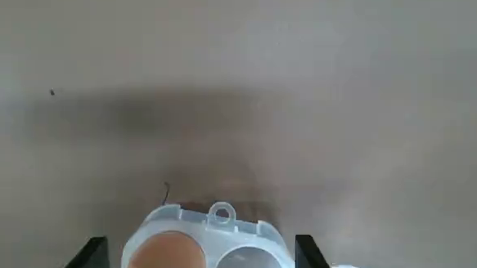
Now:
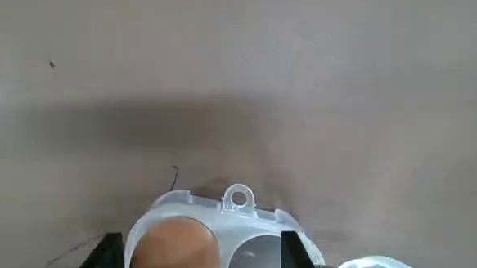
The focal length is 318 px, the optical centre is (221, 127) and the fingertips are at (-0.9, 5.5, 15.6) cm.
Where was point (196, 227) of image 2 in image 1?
[184, 241]
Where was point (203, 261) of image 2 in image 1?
out of view
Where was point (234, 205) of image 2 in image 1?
[218, 221]
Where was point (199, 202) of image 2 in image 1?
[187, 218]
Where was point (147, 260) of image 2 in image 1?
out of view
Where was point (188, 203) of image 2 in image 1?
[177, 218]
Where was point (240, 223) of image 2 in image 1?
[223, 237]
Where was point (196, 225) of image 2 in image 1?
[184, 239]
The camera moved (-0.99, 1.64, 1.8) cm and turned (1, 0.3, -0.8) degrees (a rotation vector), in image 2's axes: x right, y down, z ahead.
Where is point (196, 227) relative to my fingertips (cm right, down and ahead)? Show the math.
Same point in image 1: (184, 241)
Lens distortion: small
Corrected for the turn = (184, 241) rotated by (-1, -0.3, 0.8) degrees = (180, 247)
Disparity in y = 247 - 227 = 20 px
Pixels from centre = 247 - 127 = 120 px
Depth = (focal length · move down - pixels from centre · move ahead) / disparity = (318 · 1.64 - 120 · 1.8) / 20 = (521.52 - 216) / 20 = 305.52 / 20 = 15.3 cm
Right of the camera = (x - centre x) · depth / focal length = (196 - 221) · 15.3 / 318 = -1.2 cm
Down from the camera = (y - centre y) · depth / focal length = (227 - 127) · 15.3 / 318 = 4.8 cm
From the fingertips = (right, down, depth) - fingertips = (-1.2, 4.8, 15.3) - (-0.9, 5.5, 15.6) = (-0.3, -0.7, -0.3) cm
Would the fingertips close on that exact spot? yes
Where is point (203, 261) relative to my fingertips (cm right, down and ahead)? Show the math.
Same point in image 1: out of view, so can't triangulate
Estimated depth ≈ 14.3 cm
Right of the camera = (x - centre x) · depth / focal length = (203 - 221) · 14.3 / 318 = -0.8 cm
Down from the camera = (y - centre y) · depth / focal length = (261 - 127) · 14.3 / 318 = 6.0 cm
From the fingertips = (right, down, depth) - fingertips = (-0.8, 6.0, 14.3) - (-0.9, 5.5, 15.6) = (0.1, 0.5, -1.3) cm
Would the fingertips close on that exact spot? yes
